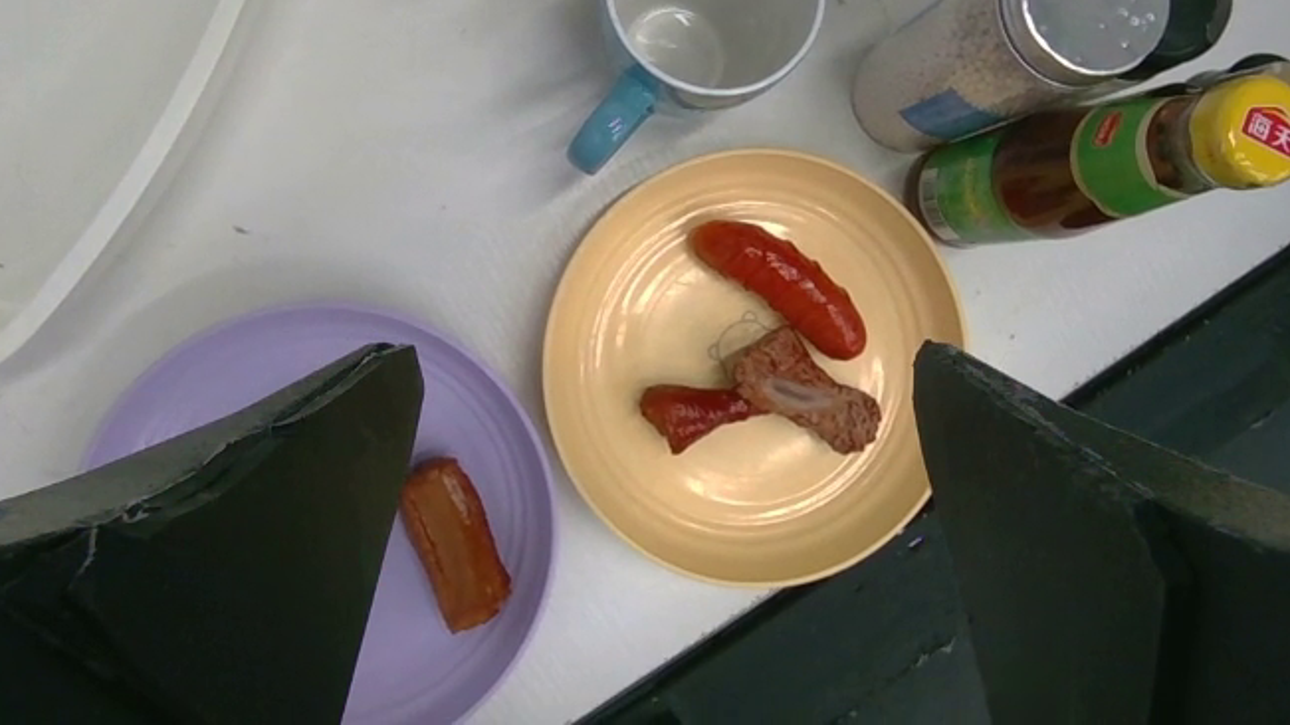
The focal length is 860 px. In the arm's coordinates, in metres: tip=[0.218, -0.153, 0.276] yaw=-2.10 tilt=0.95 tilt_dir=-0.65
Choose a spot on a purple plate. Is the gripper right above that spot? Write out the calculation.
Purple plate: at (429, 674)
Where the gripper would land: (580, 331)
Offset right in the picture ≈ -0.066 m
Offset up in the picture ≈ -0.151 m
Picture right, in the arm's axes = (cos(yaw), sin(yaw)) = (cos(-2.10), sin(-2.10)) = (-0.505, -0.863)
Picture up, in the arm's axes = (-sin(yaw), cos(yaw)) = (0.863, -0.505)
Move = offset right · picture right + offset up · picture up = -0.066 · (-0.505, -0.863) + (-0.151) · (0.863, -0.505) = (-0.097, 0.133) m
Goal = tip + move = (0.218, -0.153) + (-0.097, 0.133) = (0.121, -0.020) m
Distance to move = √((-0.097)² + 0.133²) = 0.165 m
Lined up (within 0.02 m)? 0.165 ≥ 0.02, so no
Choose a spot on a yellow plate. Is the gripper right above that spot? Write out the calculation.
Yellow plate: at (755, 512)
Where the gripper would land: (580, 331)
Offset right in the picture ≈ 0.083 m
Offset up in the picture ≈ -0.086 m
Picture right, in the arm's axes = (cos(yaw), sin(yaw)) = (cos(-2.10), sin(-2.10)) = (-0.505, -0.863)
Picture up, in the arm's axes = (-sin(yaw), cos(yaw)) = (0.863, -0.505)
Move = offset right · picture right + offset up · picture up = 0.083 · (-0.505, -0.863) + (-0.086) · (0.863, -0.505) = (-0.116, -0.028) m
Goal = tip + move = (0.218, -0.153) + (-0.116, -0.028) = (0.102, -0.181) m
Distance to move = √((-0.116)² + (-0.028)²) = 0.119 m
Lined up (within 0.02 m)? 0.119 ≥ 0.02, so no
